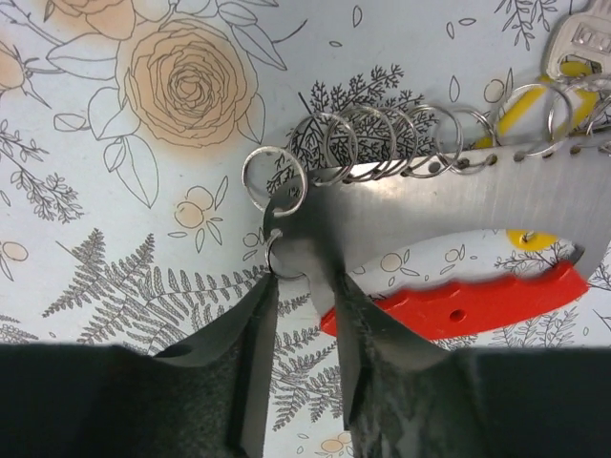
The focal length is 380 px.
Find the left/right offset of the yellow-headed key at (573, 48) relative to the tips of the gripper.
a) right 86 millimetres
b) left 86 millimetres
a) right 86 millimetres
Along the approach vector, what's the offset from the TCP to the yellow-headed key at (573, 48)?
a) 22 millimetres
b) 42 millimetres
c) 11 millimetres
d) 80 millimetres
b) 42 millimetres
